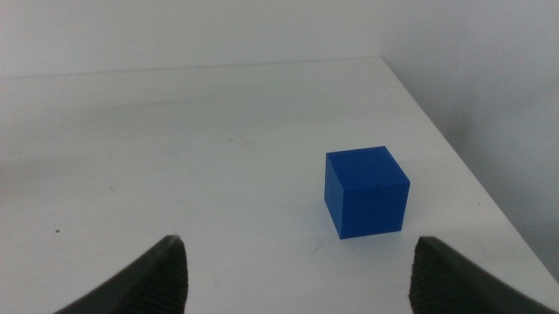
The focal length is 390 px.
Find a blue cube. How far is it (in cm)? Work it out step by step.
Pixel: (365, 190)
Opposite edges: (362, 148), (372, 234)
Size in the image = √((372 − 362)² + (234 − 148)²) = 87 px
Real size ≈ 7.0 cm
Depth = focal length × real size ÷ size in the image = 390 × 7.0 ÷ 87 = 31.4 cm
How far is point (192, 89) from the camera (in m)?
0.554
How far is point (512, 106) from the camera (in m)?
0.529
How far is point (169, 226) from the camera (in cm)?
33.1
